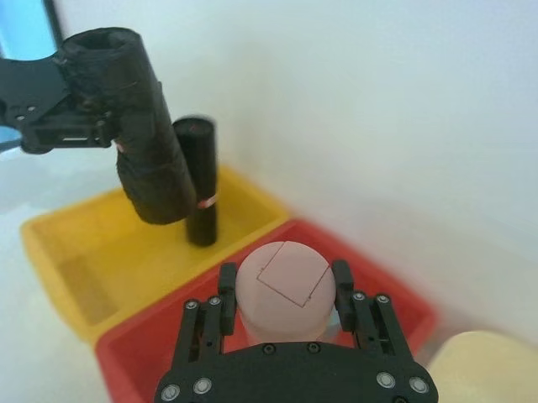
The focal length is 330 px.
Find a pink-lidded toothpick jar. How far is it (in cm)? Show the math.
Location: (286, 281)
Edges: (235, 292), (334, 289)
Size in the image = sqrt((334 - 235)**2 + (292 - 289)**2) = 99 px
Actual size ~ 4.5 cm
Depth = focal length * actual size / size in the image = 330 * 4.5 / 99 = 15.0 cm
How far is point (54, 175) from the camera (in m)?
0.510
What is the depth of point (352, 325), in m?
0.142
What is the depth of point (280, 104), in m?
0.357
